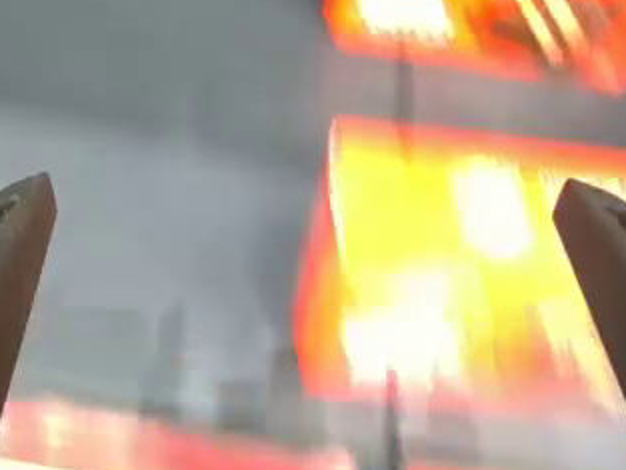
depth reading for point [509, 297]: 246mm
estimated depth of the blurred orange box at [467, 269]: 239mm
